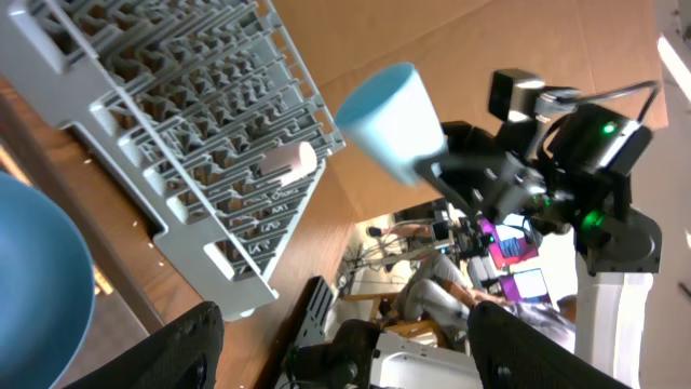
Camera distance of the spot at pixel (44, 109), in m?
The camera is 0.353 meters from the spot at pixel (44, 109).

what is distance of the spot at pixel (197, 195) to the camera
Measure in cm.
Roughly 38.3 centimeters from the viewpoint.

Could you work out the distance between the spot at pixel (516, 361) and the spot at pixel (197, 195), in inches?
Best guess: 14.6 inches.

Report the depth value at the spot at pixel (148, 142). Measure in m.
Close to 0.366 meters.

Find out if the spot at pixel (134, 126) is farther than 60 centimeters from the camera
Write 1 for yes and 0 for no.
0

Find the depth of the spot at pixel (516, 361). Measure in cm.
It's roughly 7.3 centimeters from the lens.

